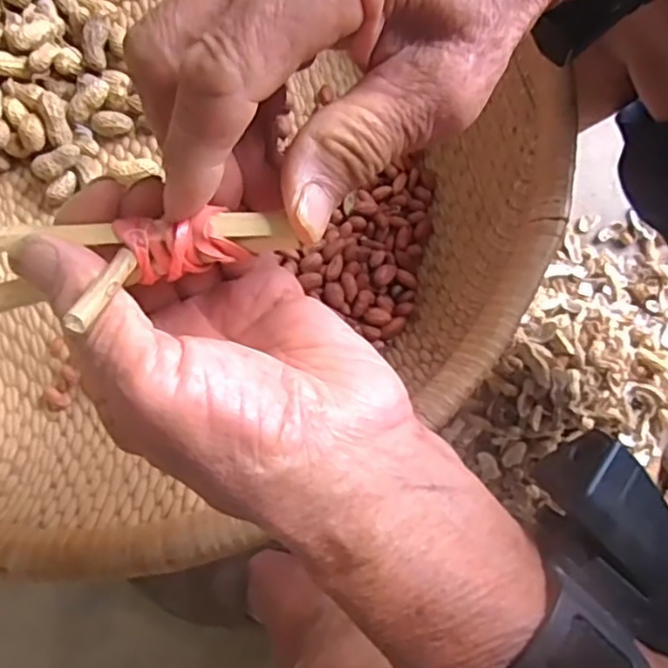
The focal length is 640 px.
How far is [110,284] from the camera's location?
7.38 inches

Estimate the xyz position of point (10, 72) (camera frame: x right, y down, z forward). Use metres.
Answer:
(-0.206, -0.168, 0.398)

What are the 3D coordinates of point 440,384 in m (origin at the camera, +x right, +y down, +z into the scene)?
(0.051, 0.022, 0.309)

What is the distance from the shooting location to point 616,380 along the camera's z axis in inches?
26.13

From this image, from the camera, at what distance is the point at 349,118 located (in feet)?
0.61

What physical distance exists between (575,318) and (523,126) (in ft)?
1.23

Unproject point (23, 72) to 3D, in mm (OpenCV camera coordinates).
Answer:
(-198, -168, 399)

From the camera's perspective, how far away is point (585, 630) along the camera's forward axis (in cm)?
19.5

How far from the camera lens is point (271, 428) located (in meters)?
0.19

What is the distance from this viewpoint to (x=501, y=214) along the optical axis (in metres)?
0.38

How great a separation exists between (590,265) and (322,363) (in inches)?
24.85

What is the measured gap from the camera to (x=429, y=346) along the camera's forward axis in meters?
0.37

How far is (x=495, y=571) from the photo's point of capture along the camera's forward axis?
20.3 cm

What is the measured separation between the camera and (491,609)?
0.19 meters

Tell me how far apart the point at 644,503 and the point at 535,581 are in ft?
0.15

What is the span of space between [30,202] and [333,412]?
32.3 centimetres

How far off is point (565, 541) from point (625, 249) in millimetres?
648

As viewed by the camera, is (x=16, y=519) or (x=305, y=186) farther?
(x=16, y=519)

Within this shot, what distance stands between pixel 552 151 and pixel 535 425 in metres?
0.33
